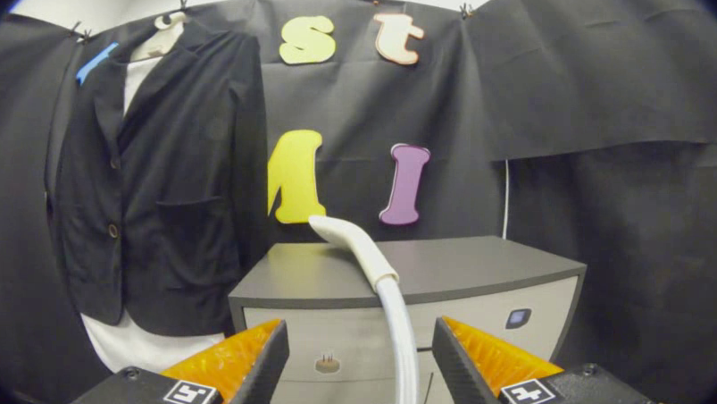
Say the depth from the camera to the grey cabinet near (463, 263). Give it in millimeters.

426 millimeters or so.

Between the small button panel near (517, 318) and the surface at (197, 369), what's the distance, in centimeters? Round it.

It's about 40 centimeters.

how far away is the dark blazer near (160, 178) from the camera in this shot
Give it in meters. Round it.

It's 0.37 meters away.

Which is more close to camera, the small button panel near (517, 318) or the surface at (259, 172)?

That would be the small button panel near (517, 318).

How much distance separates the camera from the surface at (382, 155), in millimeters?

Roughly 963 millimeters from the viewpoint.

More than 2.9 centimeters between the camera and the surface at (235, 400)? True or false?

true

